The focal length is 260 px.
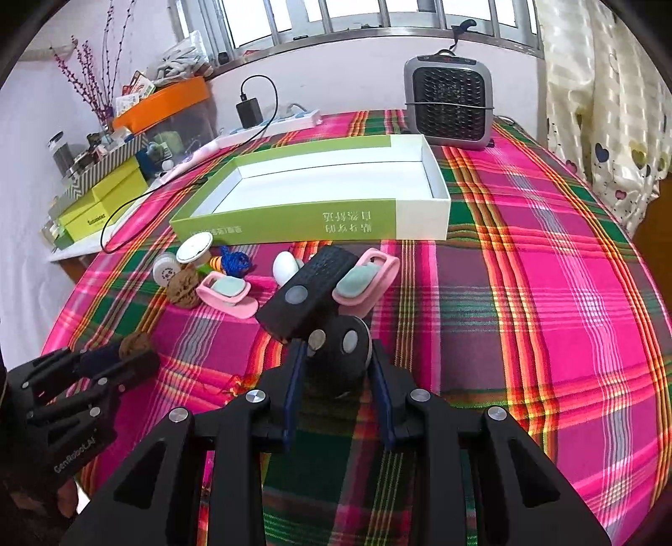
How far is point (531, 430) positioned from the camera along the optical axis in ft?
0.268

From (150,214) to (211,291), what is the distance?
30.6 centimetres

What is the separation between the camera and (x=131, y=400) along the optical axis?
0.128m

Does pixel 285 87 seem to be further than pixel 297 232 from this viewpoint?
Yes

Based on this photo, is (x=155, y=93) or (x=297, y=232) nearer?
(x=297, y=232)

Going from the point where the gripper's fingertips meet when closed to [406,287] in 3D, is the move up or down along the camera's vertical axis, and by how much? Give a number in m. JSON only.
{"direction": "up", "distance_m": 0.033}

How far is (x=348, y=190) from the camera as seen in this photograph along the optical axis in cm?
24.2

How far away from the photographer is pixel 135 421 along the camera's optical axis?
0.116 metres

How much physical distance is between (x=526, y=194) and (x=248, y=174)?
339mm

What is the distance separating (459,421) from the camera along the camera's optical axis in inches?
2.61

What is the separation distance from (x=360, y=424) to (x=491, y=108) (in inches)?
14.21

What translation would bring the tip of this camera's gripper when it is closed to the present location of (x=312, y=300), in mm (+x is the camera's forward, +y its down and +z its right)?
(5, -27, -12)

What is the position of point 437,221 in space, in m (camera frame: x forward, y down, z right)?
(0.164, -0.041, 0.071)

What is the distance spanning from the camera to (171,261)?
7.41 inches

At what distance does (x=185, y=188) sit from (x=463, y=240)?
1.261 ft

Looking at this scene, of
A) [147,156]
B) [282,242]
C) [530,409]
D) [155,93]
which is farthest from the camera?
[147,156]

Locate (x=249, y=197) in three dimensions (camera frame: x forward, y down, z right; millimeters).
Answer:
(275, -97, -97)

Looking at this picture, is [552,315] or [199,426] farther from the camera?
[552,315]

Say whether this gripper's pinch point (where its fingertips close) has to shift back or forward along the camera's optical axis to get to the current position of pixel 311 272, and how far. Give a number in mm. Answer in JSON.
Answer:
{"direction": "forward", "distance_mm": 20}

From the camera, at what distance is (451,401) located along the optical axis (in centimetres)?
10.5

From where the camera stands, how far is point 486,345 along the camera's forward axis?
0.120 m

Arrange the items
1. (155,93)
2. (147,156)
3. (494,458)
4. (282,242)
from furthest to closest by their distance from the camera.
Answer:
1. (147,156)
2. (155,93)
3. (282,242)
4. (494,458)

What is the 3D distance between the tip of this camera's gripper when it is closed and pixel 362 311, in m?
0.028

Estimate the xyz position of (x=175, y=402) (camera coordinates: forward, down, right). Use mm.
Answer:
(125, 75, -99)

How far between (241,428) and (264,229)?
0.162 m

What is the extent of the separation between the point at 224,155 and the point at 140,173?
231 mm

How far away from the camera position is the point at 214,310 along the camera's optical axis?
0.562 ft
